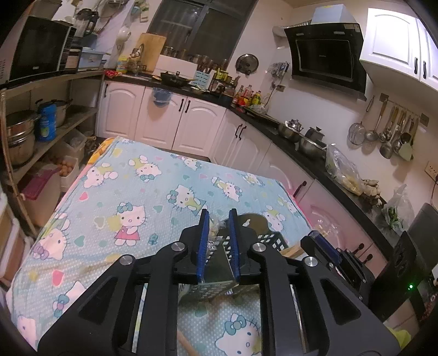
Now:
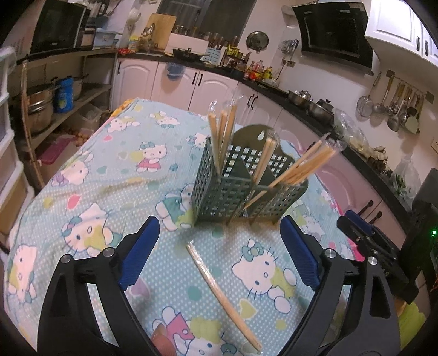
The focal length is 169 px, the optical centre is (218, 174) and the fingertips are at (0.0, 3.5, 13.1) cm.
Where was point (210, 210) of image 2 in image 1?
[192, 297]
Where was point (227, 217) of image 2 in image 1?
[210, 297]
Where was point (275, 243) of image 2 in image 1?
[258, 313]
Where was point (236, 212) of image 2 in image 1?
[219, 294]
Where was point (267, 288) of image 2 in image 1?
[249, 355]
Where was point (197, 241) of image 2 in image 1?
[181, 321]
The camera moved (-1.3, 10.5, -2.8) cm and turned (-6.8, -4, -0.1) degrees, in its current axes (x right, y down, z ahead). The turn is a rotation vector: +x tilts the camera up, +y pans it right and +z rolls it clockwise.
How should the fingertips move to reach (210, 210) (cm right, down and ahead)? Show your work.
In image 1: (192, 297)
Lens distortion: too large to triangulate
Estimated depth ≈ 25.4 cm
Right of the camera ≈ -1.2 cm
Down from the camera ≈ 5.6 cm
Offset = (right, down, depth) − fingertips = (-1.2, 5.6, 25.4) − (0.0, 3.5, 13.1) = (-1.2, 2.1, 12.3) cm
Is that point where the fingertips would close? no
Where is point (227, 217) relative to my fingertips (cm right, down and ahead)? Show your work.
In image 1: (210, 297)
Lens distortion: too large to triangulate
Estimated depth ≈ 27.7 cm
Right of the camera ≈ 1.5 cm
Down from the camera ≈ 7.2 cm
Offset = (right, down, depth) − fingertips = (1.5, 7.2, 27.7) − (0.0, 3.5, 13.1) = (1.5, 3.7, 14.6) cm
Is that point where the fingertips would close? no
